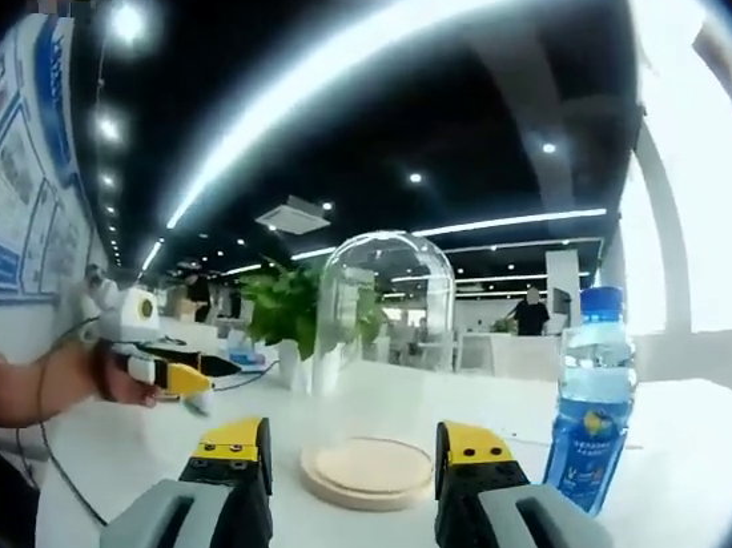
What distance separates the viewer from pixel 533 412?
1.536 feet

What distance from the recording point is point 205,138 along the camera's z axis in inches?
97.13

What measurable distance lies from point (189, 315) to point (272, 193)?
6.708 feet

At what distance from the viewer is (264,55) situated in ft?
5.302

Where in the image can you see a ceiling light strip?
[367, 39]

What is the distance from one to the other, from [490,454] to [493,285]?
5642 millimetres

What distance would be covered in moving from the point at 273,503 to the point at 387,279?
0.244 m

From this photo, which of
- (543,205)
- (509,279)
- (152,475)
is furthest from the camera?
(509,279)

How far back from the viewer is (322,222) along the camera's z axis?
13.711 feet

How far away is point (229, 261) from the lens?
17.660 feet

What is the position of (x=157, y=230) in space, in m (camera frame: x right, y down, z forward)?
(-4.068, -0.907, 4.359)

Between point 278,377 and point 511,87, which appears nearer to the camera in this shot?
point 278,377

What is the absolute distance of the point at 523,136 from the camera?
2.271 metres

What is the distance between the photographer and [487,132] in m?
2.360

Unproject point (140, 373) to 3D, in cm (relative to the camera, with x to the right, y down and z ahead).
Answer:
(-21.1, 9.0, 18.7)

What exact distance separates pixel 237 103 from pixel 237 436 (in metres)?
2.847

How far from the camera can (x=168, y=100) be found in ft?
6.065

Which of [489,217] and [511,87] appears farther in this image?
[489,217]
